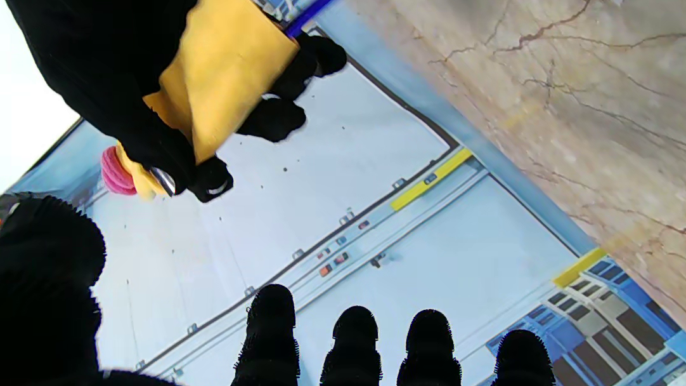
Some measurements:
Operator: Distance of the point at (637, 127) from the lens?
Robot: 0.226 m
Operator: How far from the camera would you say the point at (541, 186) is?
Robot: 0.435 m
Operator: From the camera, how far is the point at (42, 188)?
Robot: 0.997 m
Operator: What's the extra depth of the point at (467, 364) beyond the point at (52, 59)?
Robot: 0.238 m
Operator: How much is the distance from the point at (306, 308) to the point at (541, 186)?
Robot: 0.353 m
